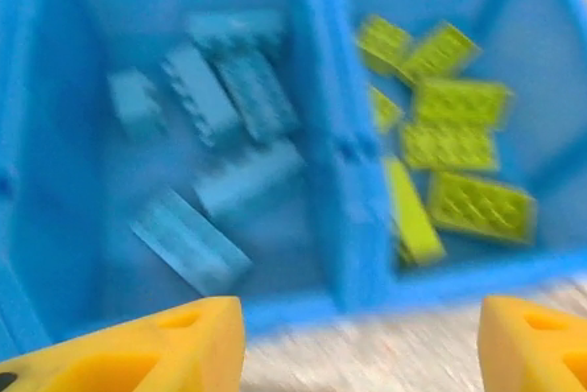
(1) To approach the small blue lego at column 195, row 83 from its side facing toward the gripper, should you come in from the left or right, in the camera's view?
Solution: right
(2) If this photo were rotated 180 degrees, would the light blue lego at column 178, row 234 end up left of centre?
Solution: no
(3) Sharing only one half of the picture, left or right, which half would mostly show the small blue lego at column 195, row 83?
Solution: left
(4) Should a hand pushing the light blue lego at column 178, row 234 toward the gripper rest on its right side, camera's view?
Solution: no
